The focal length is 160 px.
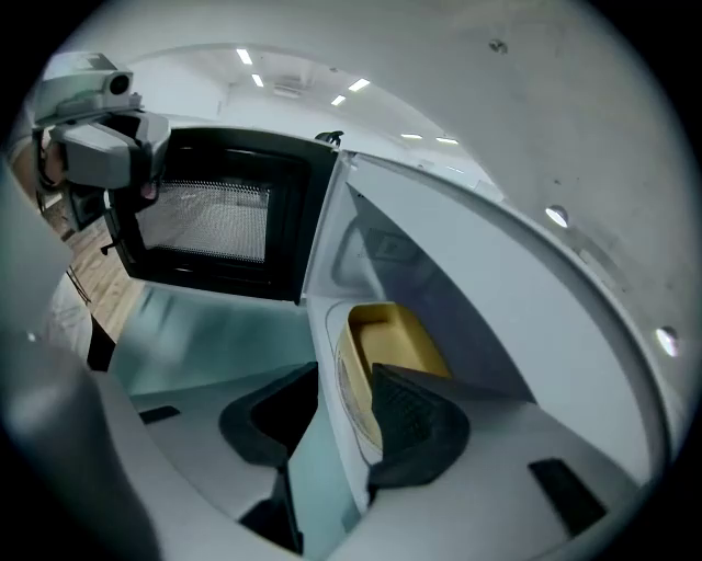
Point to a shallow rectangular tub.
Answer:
[389, 344]

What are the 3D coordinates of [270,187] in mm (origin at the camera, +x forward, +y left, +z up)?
(158, 86, 105)

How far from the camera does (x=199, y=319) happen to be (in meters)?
0.205

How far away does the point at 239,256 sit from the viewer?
22.2 cm

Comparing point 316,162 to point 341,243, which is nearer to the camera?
point 316,162

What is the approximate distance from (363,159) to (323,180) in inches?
2.07

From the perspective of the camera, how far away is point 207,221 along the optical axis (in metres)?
0.174

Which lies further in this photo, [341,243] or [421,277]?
[421,277]

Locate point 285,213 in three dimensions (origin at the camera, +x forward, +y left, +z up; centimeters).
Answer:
(18.1, 7.4, 8.3)

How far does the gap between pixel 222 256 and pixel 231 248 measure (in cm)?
2.6

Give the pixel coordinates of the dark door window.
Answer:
(214, 218)

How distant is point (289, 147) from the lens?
126 millimetres

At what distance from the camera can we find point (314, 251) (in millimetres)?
218

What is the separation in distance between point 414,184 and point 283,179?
0.139 metres

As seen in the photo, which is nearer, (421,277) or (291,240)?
(291,240)

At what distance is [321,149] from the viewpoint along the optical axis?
13.4 cm

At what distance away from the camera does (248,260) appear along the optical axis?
0.228m

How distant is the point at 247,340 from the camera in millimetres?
221

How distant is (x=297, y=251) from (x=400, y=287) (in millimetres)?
225
